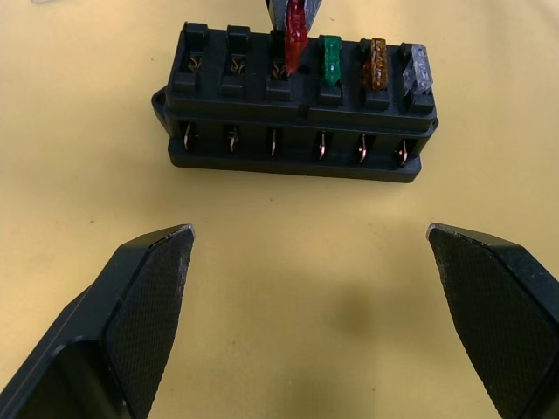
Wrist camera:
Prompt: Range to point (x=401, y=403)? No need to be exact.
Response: About 10 cm

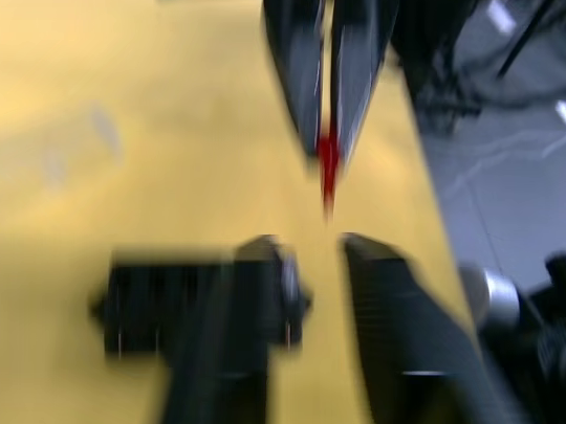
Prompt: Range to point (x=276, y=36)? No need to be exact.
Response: About 10 cm

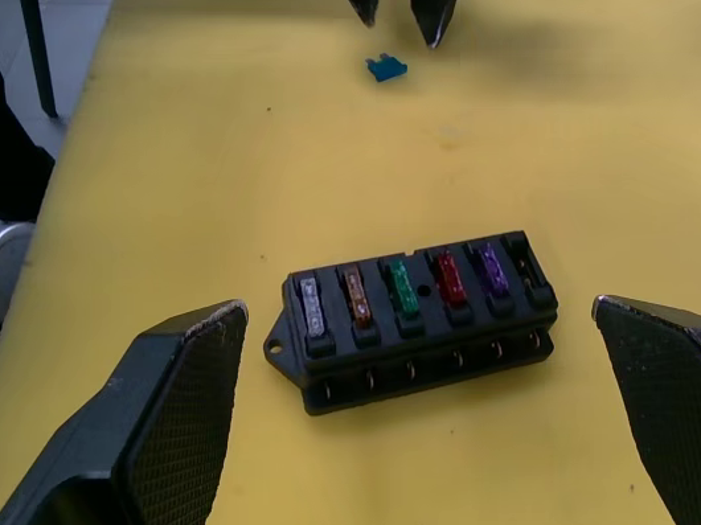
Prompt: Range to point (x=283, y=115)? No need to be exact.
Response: About 26 cm

